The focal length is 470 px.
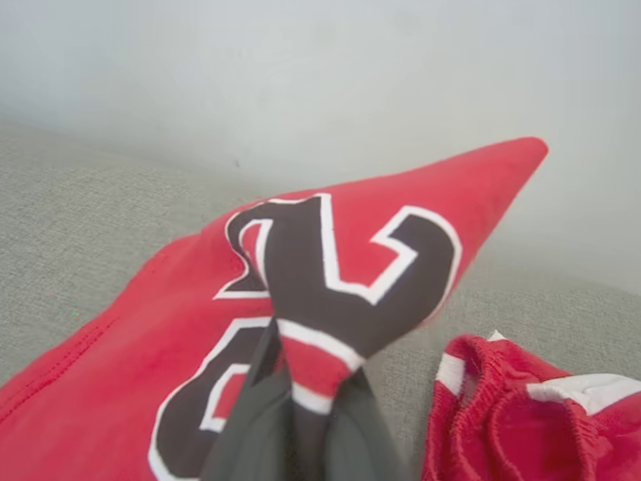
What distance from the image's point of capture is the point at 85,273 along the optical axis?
0.191m

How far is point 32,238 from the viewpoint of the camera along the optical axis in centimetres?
19.2

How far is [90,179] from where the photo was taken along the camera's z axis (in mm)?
212

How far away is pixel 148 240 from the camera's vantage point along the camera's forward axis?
20.6 cm

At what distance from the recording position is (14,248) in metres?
0.188

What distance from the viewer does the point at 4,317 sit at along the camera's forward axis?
6.89 inches
